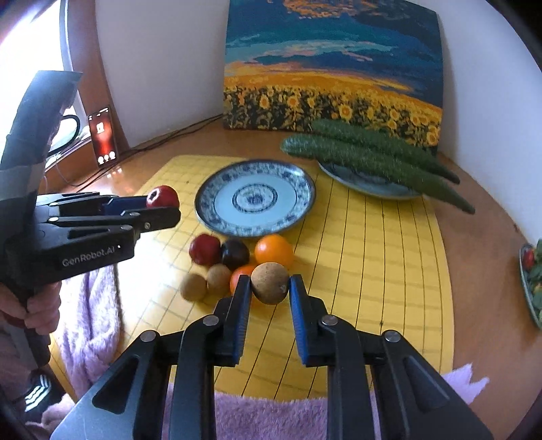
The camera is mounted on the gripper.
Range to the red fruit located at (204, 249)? It's 0.181m away.
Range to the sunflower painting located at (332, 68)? It's 0.315m away.
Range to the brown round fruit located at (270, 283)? It's 0.111m away.
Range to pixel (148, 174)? It's 0.342m away.
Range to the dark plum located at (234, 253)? It's 0.181m away.
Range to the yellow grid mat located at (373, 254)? It's 0.197m away.
